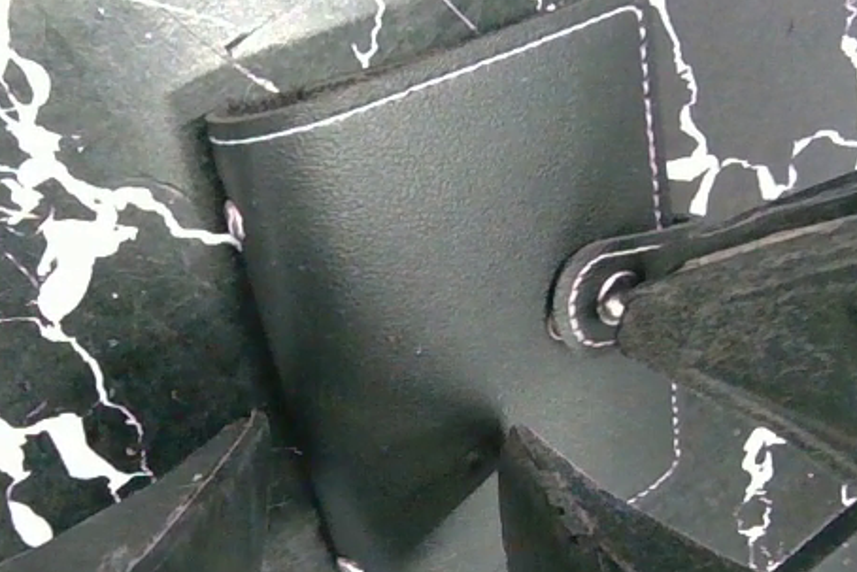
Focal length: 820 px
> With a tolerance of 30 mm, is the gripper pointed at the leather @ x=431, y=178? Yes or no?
No.
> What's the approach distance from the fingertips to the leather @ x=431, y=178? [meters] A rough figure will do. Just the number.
0.02
